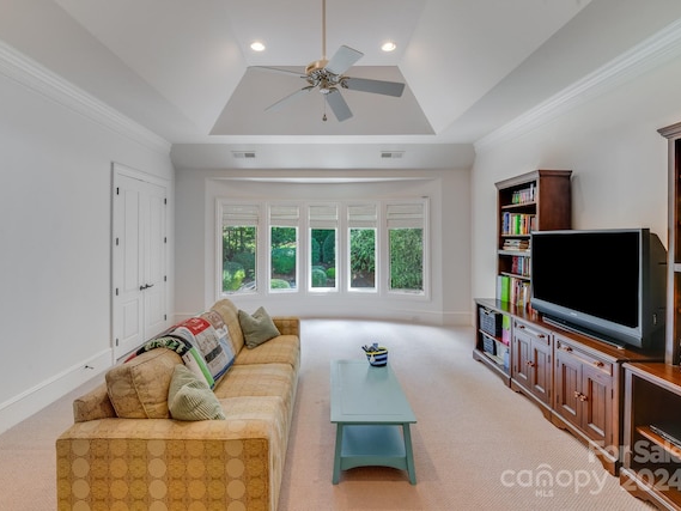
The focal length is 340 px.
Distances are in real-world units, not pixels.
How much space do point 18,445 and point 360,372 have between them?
8.39 feet

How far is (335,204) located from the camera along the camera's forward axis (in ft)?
20.8

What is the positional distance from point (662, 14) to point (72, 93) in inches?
189

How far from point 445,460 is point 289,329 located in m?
1.93

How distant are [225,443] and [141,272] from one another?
3.91 m

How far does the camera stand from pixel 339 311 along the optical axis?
6272 millimetres

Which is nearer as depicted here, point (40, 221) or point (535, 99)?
point (40, 221)

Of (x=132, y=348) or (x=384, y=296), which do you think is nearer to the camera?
(x=132, y=348)

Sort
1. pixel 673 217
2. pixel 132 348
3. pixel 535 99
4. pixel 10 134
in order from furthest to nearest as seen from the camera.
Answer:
1. pixel 132 348
2. pixel 535 99
3. pixel 10 134
4. pixel 673 217

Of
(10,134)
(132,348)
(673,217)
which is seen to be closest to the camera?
(673,217)

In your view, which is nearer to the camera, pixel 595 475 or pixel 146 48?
pixel 595 475

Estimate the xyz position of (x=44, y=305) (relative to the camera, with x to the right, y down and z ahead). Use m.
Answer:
(-2.68, 0.46, 2.97)

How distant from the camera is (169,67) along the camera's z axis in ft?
10.3

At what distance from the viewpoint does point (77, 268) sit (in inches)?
134

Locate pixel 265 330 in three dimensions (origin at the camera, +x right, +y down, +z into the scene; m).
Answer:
(-0.76, 0.75, 3.34)

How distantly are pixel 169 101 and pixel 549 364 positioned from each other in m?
4.45

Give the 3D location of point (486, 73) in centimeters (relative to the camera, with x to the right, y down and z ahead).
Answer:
(136, -170, 321)

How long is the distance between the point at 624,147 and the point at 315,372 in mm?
3508

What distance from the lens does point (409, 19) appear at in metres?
3.22

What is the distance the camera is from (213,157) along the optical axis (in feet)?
17.8

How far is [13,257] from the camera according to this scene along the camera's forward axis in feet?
8.80

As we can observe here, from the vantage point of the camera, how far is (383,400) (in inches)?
89.7

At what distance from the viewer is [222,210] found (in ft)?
19.7
